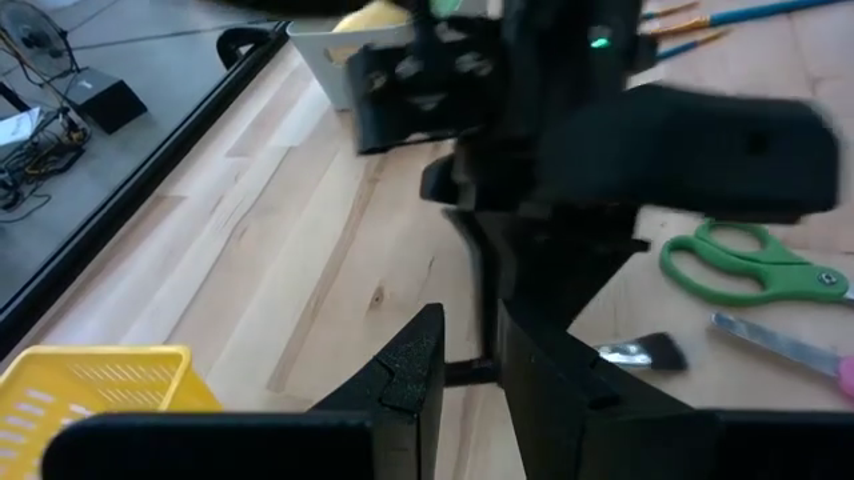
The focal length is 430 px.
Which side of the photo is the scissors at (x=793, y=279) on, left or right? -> right
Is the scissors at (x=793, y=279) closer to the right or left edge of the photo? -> right
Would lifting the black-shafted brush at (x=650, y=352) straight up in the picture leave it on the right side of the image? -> yes
